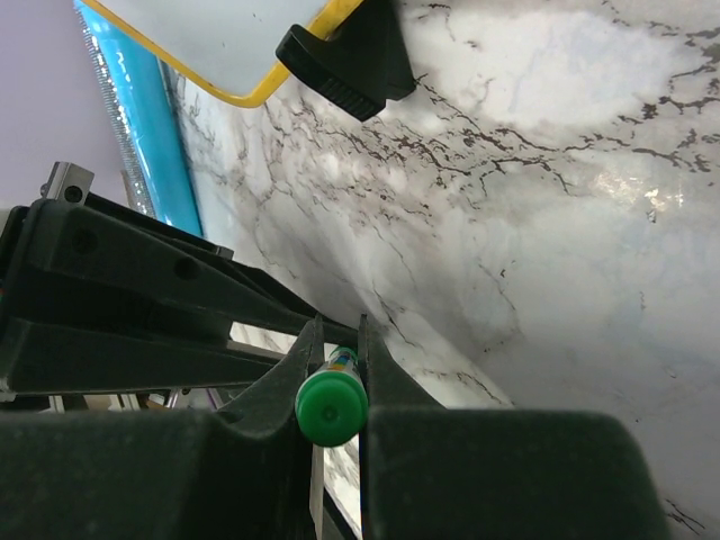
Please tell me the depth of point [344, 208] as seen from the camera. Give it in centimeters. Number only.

18.0

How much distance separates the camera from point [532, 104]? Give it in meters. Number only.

0.100

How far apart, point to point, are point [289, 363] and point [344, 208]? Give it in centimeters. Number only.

8.8

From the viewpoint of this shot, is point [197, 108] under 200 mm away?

nope

